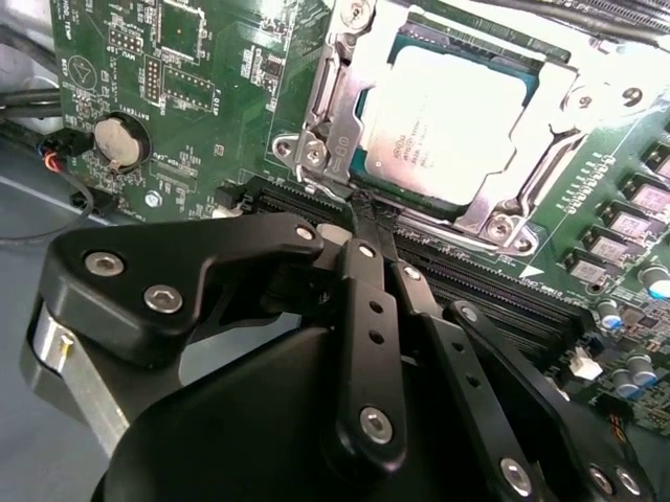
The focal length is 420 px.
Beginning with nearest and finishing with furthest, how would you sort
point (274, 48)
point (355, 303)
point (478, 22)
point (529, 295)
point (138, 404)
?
point (138, 404)
point (355, 303)
point (478, 22)
point (274, 48)
point (529, 295)

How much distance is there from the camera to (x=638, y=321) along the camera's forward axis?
0.506 ft

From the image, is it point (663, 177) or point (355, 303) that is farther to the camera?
point (663, 177)

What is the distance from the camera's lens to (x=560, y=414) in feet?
0.289

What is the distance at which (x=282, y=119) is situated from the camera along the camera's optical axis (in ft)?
0.487

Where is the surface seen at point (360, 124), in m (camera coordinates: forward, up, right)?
(0.135, 0.040, 0.009)

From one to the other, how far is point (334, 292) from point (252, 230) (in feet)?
0.082

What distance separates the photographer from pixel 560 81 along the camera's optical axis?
0.374 ft

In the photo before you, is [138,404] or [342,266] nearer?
[138,404]

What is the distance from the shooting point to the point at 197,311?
73 millimetres

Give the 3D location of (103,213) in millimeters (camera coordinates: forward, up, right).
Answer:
(187, 16, -104)

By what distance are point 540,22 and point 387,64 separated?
0.042m

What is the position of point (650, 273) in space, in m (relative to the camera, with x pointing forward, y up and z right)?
(0.141, -0.008, 0.109)

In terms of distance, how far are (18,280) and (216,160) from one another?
0.284ft

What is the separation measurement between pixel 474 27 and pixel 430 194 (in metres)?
0.051

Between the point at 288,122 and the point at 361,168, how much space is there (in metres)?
0.031

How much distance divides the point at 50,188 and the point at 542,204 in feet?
0.697

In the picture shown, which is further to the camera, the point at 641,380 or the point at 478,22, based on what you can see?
the point at 641,380

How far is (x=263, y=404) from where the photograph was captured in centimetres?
6.5

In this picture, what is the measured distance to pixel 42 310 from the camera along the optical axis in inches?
2.83

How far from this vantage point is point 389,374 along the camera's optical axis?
7.3 centimetres

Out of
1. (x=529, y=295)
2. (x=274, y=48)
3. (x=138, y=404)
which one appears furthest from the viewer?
(x=529, y=295)

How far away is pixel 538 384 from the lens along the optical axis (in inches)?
3.84
